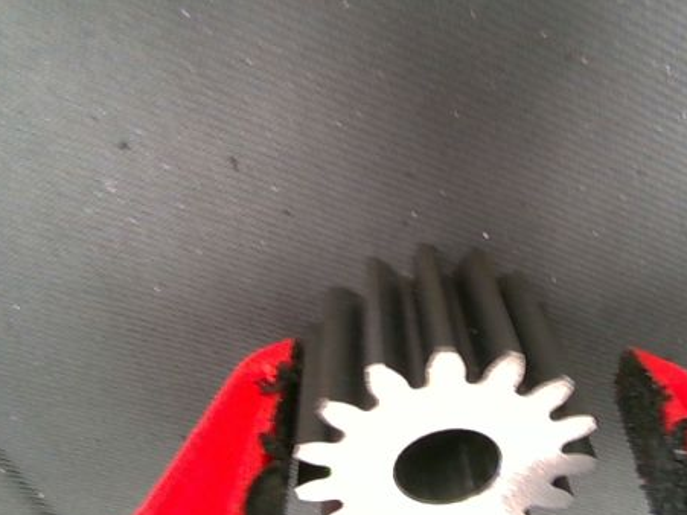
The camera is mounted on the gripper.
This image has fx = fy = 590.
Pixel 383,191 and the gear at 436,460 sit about 1.6 inches from each other.
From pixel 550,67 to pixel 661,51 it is 0.6 inches.
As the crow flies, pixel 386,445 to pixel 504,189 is 1.6 inches.
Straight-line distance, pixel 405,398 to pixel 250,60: 1.9 inches.
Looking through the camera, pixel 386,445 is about 3.1 inches away.
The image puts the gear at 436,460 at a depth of 3.6 inches.
